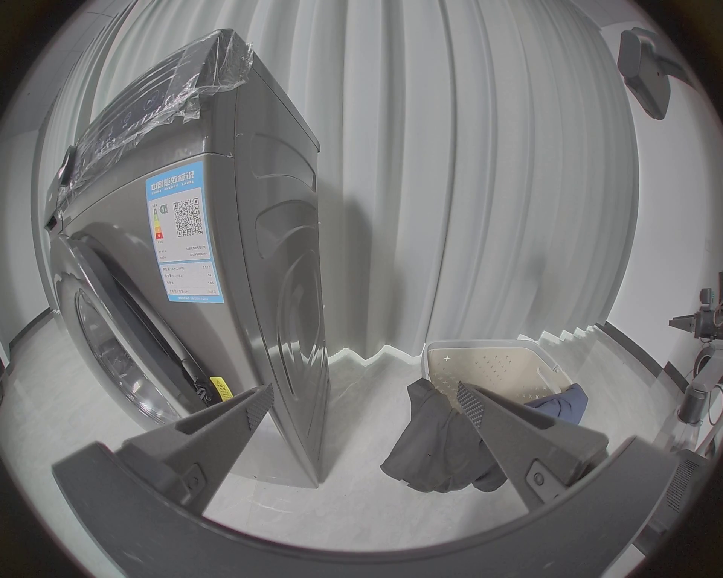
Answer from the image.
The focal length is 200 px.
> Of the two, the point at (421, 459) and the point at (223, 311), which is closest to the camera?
the point at (223, 311)
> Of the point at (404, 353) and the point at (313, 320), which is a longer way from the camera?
the point at (404, 353)
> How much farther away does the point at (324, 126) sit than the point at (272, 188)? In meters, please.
0.294 metres
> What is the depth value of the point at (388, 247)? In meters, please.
0.692 metres
